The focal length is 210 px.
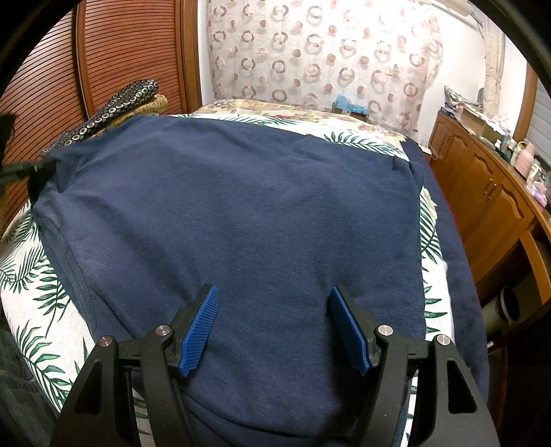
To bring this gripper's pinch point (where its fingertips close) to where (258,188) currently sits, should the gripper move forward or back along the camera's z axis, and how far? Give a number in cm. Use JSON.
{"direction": "forward", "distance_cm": 3.7}

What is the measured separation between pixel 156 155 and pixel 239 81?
210.4cm

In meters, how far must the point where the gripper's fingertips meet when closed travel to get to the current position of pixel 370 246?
0.070

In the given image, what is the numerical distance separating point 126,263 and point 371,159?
9.40 inches

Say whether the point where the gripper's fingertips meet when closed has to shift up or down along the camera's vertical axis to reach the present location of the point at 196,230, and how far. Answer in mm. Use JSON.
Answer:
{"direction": "up", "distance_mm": 41}

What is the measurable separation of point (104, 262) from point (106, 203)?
0.066 m

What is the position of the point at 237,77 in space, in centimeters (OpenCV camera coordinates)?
(-35.8, -157.0, 168.2)

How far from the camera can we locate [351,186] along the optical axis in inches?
6.59

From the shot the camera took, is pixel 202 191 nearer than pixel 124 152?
Yes

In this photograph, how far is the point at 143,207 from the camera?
0.488 ft

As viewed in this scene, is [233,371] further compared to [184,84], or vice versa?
[184,84]

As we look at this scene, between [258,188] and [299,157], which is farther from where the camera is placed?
[299,157]

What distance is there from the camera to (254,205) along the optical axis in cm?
15.5

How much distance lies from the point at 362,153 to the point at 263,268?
0.172 metres

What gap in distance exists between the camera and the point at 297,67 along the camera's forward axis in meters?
1.484

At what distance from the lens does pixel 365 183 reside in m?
0.173

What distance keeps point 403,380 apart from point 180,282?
121 mm

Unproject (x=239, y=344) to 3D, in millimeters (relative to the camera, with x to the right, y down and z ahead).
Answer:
(-17, 54, 97)

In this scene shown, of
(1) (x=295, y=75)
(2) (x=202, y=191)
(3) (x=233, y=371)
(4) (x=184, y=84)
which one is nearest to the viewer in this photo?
(3) (x=233, y=371)

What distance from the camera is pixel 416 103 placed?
1.329 meters

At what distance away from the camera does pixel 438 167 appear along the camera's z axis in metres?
1.392

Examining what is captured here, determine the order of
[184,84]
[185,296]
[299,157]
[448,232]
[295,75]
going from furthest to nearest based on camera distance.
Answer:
[295,75], [184,84], [448,232], [299,157], [185,296]

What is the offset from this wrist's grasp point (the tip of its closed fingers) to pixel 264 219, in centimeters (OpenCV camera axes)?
(-0.7, -4.8, 1.8)

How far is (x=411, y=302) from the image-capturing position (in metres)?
0.108

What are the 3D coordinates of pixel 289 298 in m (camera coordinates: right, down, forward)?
(0.009, 0.035, 0.115)

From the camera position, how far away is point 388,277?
12.1 cm

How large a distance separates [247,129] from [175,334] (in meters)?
0.227
